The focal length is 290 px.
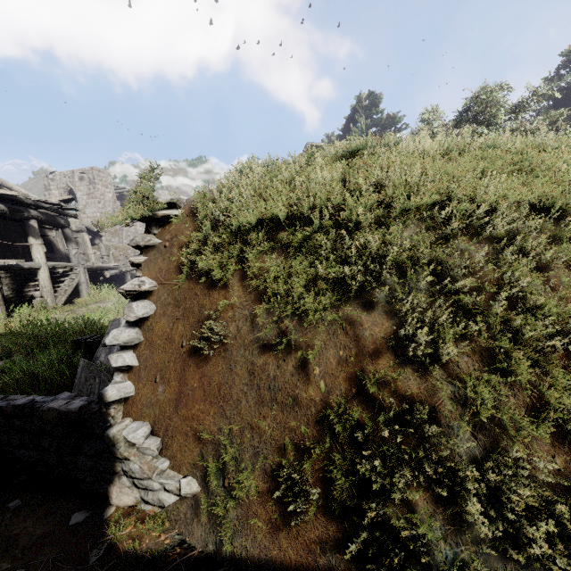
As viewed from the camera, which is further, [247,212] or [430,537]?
[247,212]

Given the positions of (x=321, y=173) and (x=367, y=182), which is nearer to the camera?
(x=367, y=182)

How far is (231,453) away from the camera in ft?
7.65

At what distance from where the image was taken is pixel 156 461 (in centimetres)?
264

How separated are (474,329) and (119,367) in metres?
3.36

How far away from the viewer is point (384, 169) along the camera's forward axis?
8.62 ft

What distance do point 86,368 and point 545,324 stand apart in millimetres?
5629

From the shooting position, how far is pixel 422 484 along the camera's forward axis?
168cm

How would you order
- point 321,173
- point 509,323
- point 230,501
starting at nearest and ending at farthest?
point 509,323
point 230,501
point 321,173

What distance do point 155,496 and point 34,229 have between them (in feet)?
46.0

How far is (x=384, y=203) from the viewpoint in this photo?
96.2 inches

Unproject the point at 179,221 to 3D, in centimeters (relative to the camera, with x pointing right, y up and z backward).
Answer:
(-120, 72, -323)

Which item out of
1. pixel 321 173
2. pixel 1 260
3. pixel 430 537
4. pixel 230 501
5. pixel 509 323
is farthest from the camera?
pixel 1 260

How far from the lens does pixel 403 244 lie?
227 cm

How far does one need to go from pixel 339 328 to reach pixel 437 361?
28.0 inches

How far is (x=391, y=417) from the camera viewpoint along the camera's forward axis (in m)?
1.86

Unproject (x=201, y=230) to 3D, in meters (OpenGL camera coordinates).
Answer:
(-0.87, 0.57, -2.95)

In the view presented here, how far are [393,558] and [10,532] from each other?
10.4 feet

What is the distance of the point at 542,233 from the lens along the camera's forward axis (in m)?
2.21

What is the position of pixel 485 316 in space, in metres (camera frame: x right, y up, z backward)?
(1.41, -0.22, -2.00)

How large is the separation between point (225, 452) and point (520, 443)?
204 cm

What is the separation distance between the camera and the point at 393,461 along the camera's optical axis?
1745 mm

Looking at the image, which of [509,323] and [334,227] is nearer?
[509,323]
